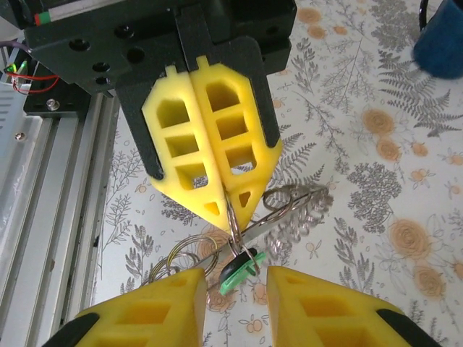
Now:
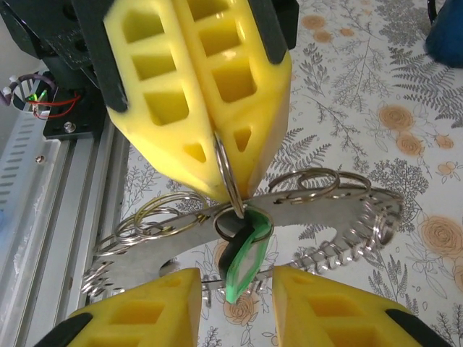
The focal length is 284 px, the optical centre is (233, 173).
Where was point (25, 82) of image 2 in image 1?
[2, 49]
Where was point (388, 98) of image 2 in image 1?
[373, 102]
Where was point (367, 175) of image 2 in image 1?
[346, 176]
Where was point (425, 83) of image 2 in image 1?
[408, 90]
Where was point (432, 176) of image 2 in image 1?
[405, 181]
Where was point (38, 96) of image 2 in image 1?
[18, 67]
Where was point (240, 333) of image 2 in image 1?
[218, 320]
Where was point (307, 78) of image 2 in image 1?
[298, 74]
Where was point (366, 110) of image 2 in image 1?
[352, 112]
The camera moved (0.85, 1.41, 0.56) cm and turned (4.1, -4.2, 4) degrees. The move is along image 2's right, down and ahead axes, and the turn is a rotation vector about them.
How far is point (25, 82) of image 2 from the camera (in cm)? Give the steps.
Same point in image 1: (2, 49)
Lens distortion: small
Corrected for the turn = (2, 49) rotated by (-4.1, 4.2, -4) degrees = (33, 93)
Shift in y = 93 - 82 = 11 px
Pixels from centre = 93 - 173 = -80 px
Depth = (focal length · move down - pixels from centre · move ahead) / shift = (284 · 1.41 - (-80) · 0.56) / 11 = (400.44 - (-44.8)) / 11 = 445.24 / 11 = 40.5 cm
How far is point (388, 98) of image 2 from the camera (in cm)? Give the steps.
Same point in image 1: (373, 102)
Lens distortion: small
Corrected for the turn = (373, 102) rotated by (-4.1, 4.2, -4) degrees = (392, 110)
Shift in y = 110 - 98 = 12 px
Pixels from centre = 110 - 173 = -63 px
Depth = (focal length · move down - pixels from centre · move ahead) / shift = (284 · 1.41 - (-63) · 0.56) / 12 = (400.44 - (-35.28)) / 12 = 435.72 / 12 = 36.3 cm
